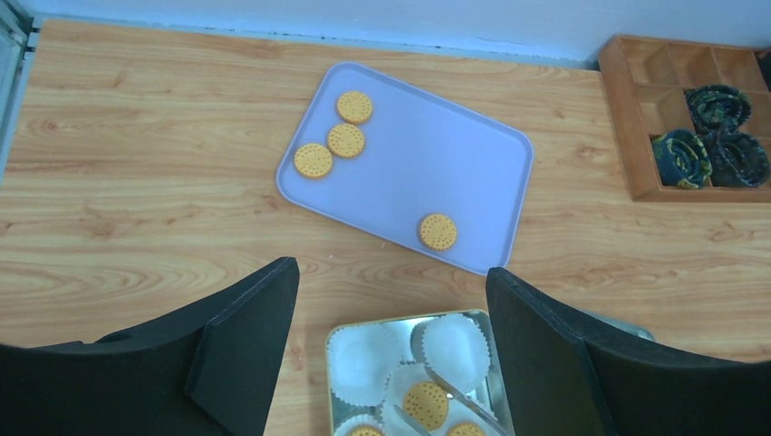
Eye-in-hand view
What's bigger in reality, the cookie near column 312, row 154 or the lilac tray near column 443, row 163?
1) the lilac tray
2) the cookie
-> 1
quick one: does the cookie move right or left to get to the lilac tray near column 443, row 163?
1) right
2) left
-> 1
